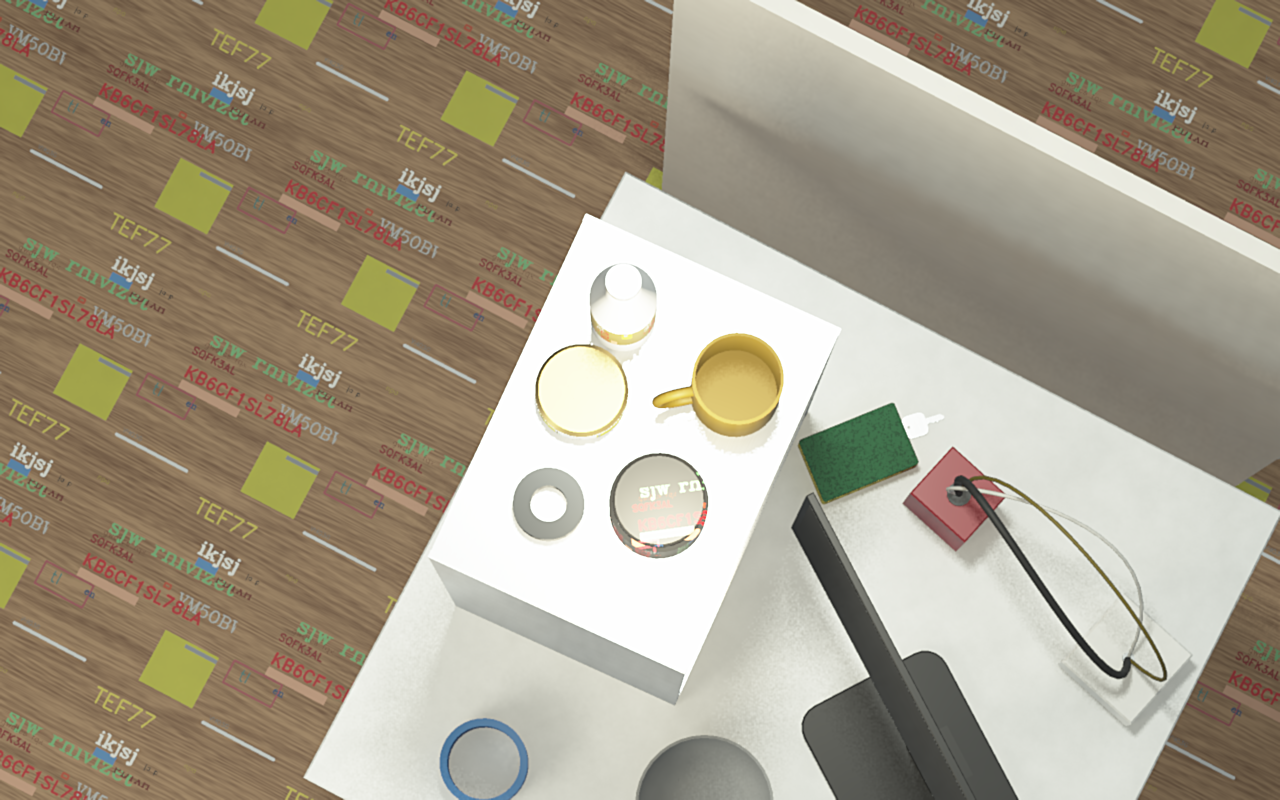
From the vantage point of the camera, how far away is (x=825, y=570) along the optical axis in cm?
412.5

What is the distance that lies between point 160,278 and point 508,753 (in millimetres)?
1143

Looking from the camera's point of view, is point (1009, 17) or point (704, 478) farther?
point (1009, 17)

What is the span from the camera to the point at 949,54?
532.5 cm

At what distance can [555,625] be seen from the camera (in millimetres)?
3919

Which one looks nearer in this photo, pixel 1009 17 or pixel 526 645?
pixel 526 645

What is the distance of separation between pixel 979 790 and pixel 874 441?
0.38 meters

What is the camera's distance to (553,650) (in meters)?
4.40

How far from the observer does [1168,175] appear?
17.415 ft

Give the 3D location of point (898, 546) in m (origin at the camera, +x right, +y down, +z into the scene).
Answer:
(0.274, 0.155, 4.414)

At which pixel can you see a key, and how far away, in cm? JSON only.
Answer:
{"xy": [919, 424], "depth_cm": 442.6}

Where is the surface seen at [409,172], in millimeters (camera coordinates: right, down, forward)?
(-293, -289, 5303)

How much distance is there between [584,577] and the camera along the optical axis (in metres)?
3.76

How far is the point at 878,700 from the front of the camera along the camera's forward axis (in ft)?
14.38

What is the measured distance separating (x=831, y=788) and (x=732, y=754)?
11.0 centimetres

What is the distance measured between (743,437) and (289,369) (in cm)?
159.6

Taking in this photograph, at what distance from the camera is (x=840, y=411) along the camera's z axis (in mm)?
4430

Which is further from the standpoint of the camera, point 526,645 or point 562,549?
point 526,645
